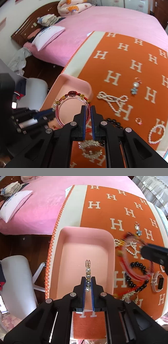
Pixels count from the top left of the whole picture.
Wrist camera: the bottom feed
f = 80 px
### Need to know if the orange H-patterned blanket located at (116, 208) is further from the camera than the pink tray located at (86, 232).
yes

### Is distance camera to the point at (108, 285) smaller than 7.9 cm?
no

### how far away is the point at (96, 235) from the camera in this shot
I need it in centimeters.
Somewhere near 19.3 cm.

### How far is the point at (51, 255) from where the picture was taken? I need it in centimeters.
It's roughly 20.7 cm from the lens.

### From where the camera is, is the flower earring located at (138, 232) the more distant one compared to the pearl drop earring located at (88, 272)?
yes

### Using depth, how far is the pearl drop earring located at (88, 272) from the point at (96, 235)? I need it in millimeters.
Best guess: 107 mm.

